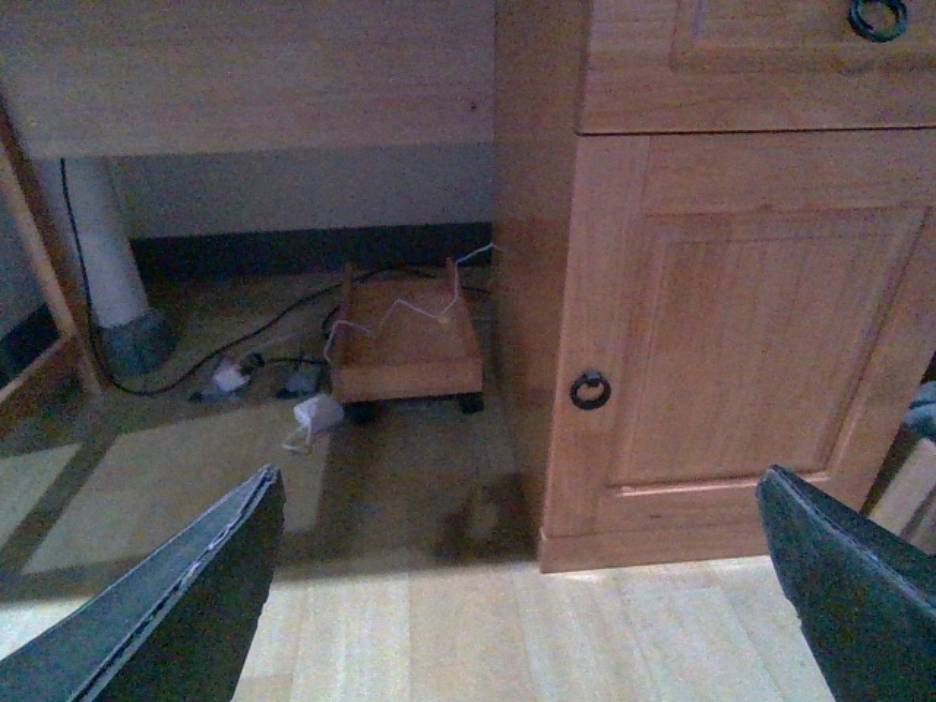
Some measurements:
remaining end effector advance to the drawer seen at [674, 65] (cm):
41.3
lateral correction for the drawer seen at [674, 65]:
right
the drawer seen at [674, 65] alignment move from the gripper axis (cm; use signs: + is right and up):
14.6, 4.3
